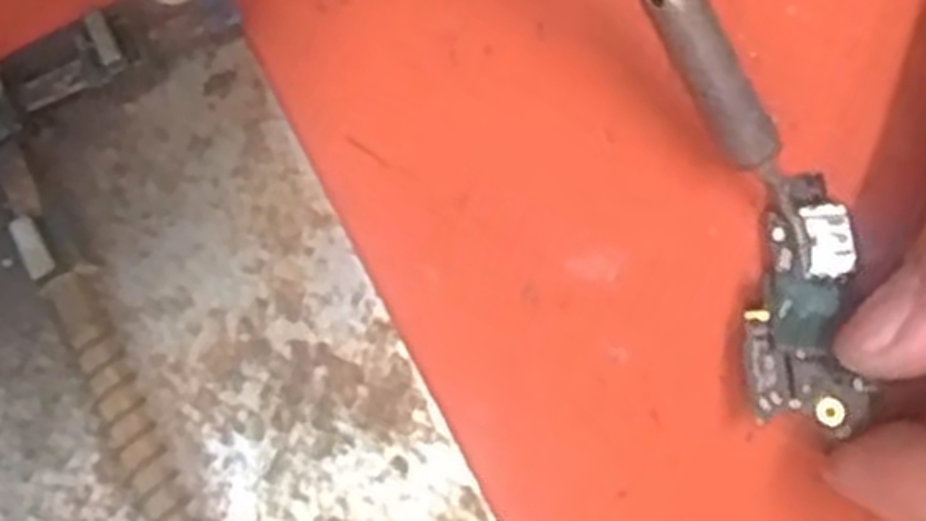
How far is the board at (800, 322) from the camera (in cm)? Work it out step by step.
Endpoints: (800, 174), (829, 436)
Physical size ≈ 4.0 cm
Size in the image = sqrt((829 - 800)^2 + (436 - 174)^2) = 264 px
Focal length ≈ 1250 px
Distance = focal length * physical size / size in the image = 1250 * 4.0 / 264 = 18.9 cm
